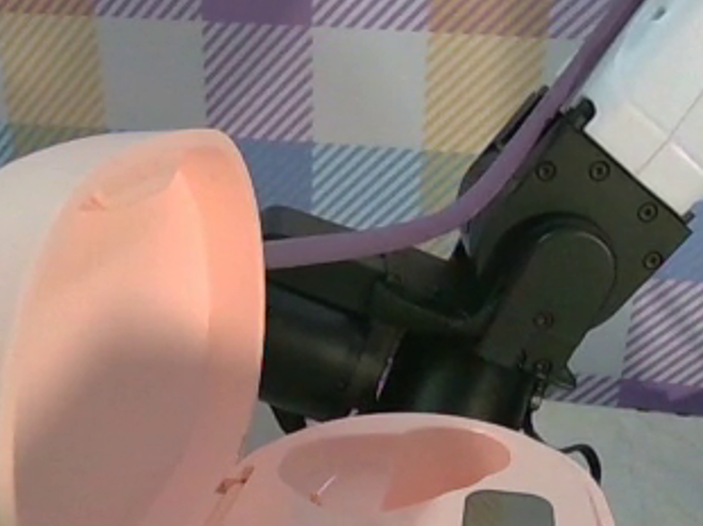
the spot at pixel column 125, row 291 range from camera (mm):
82
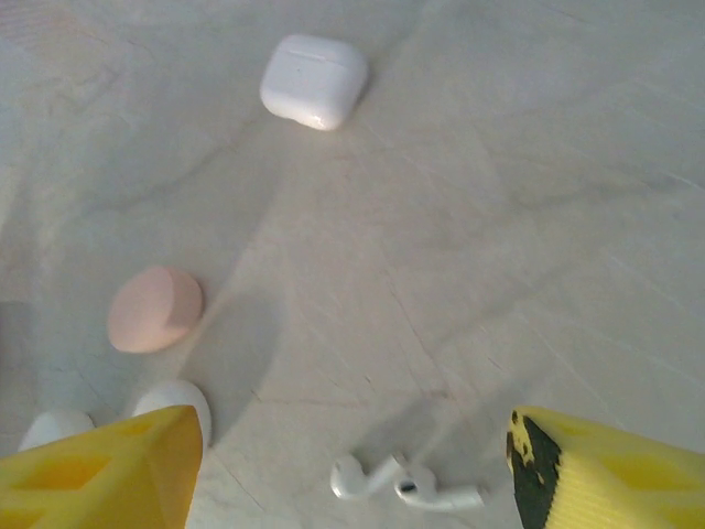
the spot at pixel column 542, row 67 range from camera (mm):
180
